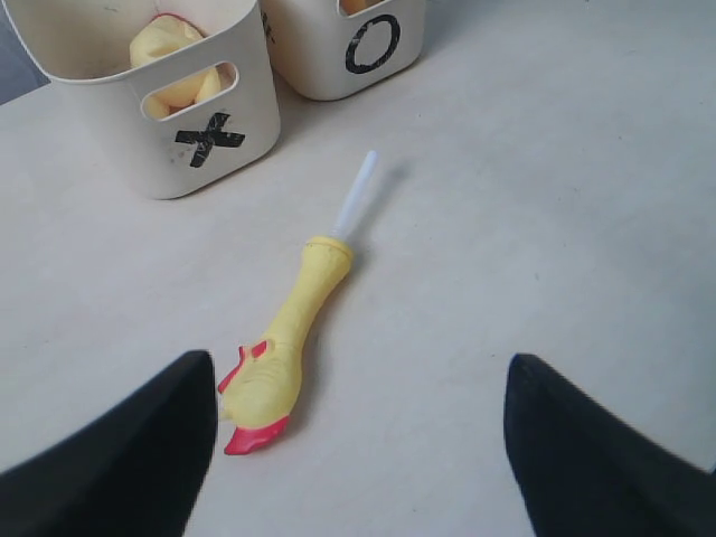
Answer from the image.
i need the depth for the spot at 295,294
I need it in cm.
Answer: The camera is 40.9 cm from the spot at 295,294.
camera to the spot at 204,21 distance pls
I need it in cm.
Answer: It's about 60.0 cm away.
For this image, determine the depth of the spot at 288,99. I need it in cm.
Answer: It's about 59.2 cm away.
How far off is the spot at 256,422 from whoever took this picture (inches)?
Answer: That's 14.2 in.
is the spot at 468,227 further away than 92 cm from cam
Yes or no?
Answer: No
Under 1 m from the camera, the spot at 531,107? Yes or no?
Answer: Yes
